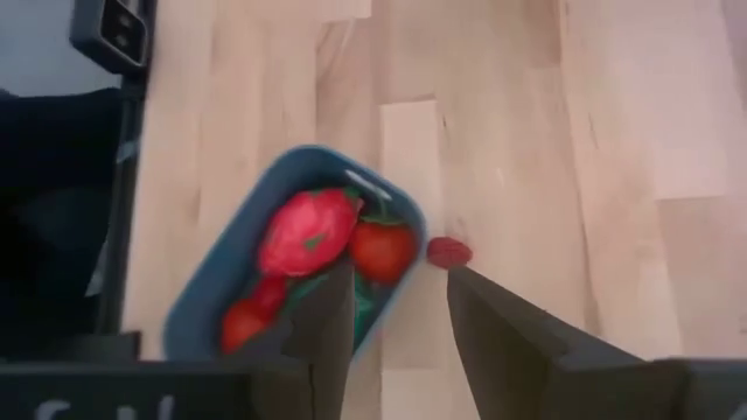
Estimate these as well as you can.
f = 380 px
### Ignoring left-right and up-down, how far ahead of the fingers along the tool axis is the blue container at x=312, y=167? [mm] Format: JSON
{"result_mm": 143}

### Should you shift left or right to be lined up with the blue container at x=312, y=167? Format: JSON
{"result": "left"}

